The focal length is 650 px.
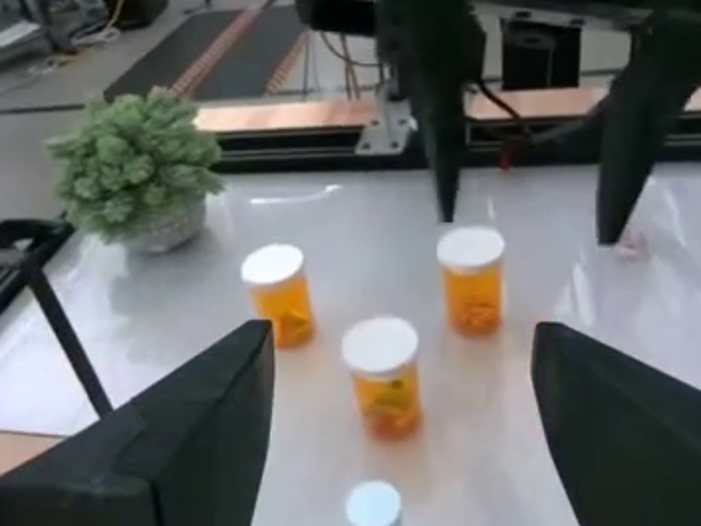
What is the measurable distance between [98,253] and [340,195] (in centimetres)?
25.0

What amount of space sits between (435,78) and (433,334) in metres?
0.296

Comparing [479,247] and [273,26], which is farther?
[273,26]

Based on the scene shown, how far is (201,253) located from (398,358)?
30.0 centimetres

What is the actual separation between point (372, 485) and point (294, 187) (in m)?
0.416

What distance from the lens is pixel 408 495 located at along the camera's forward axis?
0.396 meters

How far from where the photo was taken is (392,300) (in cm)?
52.6

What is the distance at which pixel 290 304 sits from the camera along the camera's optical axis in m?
0.471

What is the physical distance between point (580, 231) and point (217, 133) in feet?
1.477

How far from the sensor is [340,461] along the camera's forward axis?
42.0 cm

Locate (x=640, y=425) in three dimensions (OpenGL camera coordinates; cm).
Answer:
(3.3, -1.9, -7.5)

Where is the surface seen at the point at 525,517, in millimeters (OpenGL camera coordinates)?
(101, -146, -377)

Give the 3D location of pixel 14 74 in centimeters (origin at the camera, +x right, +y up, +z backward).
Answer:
(-203.6, 114.4, -382.0)

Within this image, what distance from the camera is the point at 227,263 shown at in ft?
1.961

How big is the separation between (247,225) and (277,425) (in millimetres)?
254

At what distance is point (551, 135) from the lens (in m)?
0.636

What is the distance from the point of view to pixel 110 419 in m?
0.071

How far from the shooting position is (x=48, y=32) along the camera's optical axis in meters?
3.989

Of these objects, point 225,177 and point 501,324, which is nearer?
point 501,324

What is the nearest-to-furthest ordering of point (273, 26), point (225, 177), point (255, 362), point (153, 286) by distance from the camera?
1. point (255, 362)
2. point (153, 286)
3. point (225, 177)
4. point (273, 26)

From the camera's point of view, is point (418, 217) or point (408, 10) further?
point (418, 217)

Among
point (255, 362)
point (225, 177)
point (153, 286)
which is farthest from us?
point (225, 177)

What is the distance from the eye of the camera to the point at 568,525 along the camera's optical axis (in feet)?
1.218
